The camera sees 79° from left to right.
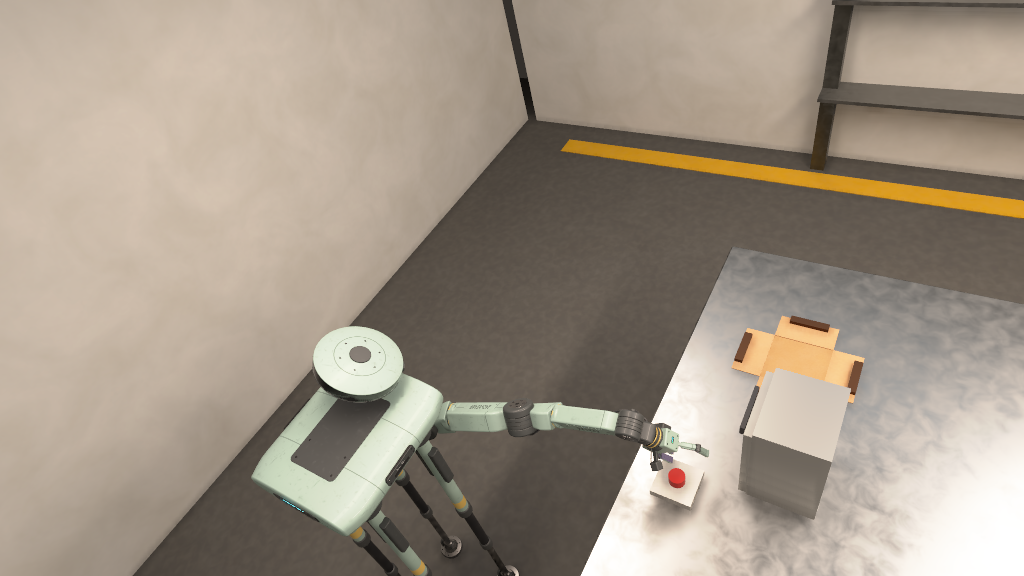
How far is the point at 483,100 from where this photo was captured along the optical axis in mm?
4527

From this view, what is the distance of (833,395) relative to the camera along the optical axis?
1.568 meters

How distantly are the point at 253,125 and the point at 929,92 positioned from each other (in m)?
3.505

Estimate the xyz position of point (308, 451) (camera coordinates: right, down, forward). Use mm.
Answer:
(-553, 444, 1699)

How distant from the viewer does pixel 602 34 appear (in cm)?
423.0

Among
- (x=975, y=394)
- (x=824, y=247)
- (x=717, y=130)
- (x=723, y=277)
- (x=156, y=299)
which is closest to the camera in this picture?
(x=975, y=394)

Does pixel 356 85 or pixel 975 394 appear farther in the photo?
pixel 356 85

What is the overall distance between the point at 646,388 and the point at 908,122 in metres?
2.257

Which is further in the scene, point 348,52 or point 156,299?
point 348,52

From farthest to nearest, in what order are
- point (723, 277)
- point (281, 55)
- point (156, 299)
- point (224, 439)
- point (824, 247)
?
point (824, 247)
point (224, 439)
point (281, 55)
point (156, 299)
point (723, 277)

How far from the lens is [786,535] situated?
1667mm

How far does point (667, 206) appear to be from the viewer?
402.4cm

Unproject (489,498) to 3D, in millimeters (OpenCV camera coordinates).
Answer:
(-104, 975, 2894)

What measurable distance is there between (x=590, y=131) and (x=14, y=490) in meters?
4.006

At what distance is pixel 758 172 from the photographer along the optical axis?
13.298ft

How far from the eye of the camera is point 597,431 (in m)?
1.730

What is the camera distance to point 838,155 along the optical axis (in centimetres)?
399.7

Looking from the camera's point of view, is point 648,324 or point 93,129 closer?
point 93,129

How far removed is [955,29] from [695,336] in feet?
8.004

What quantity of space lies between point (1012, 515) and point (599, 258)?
247.7cm

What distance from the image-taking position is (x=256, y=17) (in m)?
2.874

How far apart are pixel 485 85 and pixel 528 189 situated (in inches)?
32.21

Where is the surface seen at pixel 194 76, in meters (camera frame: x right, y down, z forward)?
(-1.369, -0.912, 2.695)
